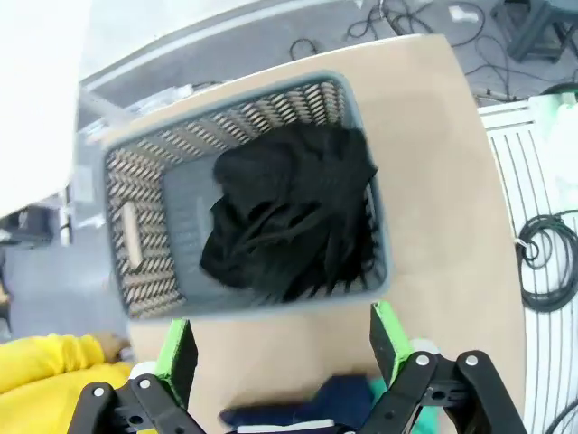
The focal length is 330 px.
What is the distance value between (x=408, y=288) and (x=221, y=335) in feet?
0.868

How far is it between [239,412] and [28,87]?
0.900 meters

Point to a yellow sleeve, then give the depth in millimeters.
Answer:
[45,361], 450 millimeters

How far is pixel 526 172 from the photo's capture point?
1.564 feet

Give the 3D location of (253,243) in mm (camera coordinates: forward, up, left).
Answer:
(328, -23, 34)

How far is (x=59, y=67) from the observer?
0.581 metres

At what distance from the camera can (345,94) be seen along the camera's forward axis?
11.48 inches

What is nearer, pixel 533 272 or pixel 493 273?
pixel 493 273

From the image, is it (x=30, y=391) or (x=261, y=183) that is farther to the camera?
(x=30, y=391)

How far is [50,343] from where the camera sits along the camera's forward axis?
492 mm

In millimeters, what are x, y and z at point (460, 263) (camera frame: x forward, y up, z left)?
(372, -55, -219)

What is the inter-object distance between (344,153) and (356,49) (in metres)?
0.252

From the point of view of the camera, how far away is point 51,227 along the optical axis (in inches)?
66.59

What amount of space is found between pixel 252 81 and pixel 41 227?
190.7 cm

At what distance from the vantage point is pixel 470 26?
1.169 m

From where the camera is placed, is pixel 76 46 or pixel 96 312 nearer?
pixel 76 46

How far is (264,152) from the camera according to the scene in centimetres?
30.3

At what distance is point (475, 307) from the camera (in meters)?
0.364
